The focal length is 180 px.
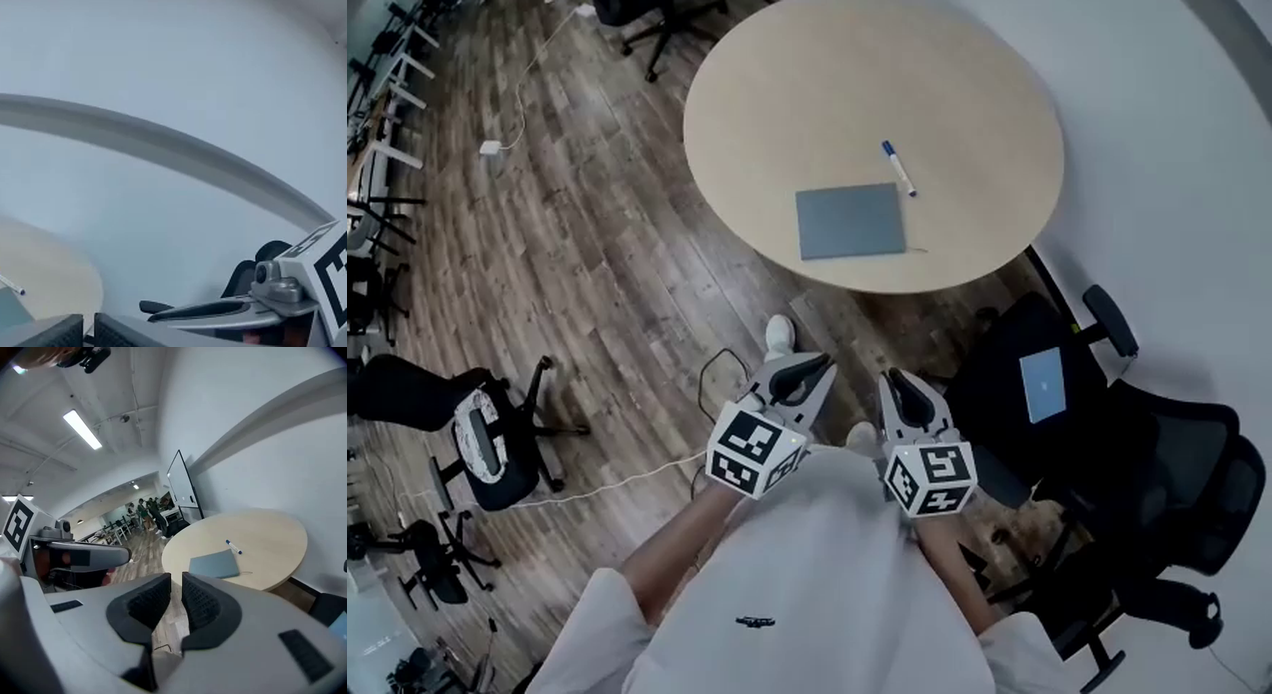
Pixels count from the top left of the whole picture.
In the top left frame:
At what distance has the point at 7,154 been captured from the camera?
901 millimetres

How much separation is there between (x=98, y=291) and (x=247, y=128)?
1.144m

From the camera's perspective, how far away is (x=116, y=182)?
1073 millimetres

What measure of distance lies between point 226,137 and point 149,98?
0.459 m

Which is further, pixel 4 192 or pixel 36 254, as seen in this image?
pixel 4 192

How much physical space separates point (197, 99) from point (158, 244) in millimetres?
864

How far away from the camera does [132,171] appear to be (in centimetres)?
110.3

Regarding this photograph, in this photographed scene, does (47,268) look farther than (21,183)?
No

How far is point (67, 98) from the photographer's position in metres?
0.907

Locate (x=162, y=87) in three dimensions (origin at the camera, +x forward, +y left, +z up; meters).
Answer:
(1.044, 0.039, 0.467)

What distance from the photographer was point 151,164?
1.136m

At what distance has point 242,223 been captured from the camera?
1.269 meters

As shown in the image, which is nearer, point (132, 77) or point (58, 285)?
point (58, 285)

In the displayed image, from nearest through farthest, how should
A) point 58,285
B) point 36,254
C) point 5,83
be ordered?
point 58,285, point 36,254, point 5,83

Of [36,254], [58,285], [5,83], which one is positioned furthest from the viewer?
[5,83]

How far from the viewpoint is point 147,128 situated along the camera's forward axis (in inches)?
44.41

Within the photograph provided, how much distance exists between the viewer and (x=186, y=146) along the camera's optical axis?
1.202m

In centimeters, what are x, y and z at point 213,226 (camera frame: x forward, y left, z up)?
(121.1, -26.2, -32.2)

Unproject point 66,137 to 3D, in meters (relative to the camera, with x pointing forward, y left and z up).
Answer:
(1.019, 0.619, 0.253)

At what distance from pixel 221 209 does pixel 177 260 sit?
425 millimetres

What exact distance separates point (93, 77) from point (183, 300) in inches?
59.37

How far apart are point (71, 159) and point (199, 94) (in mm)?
820

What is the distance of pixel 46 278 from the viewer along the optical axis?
0.463 m
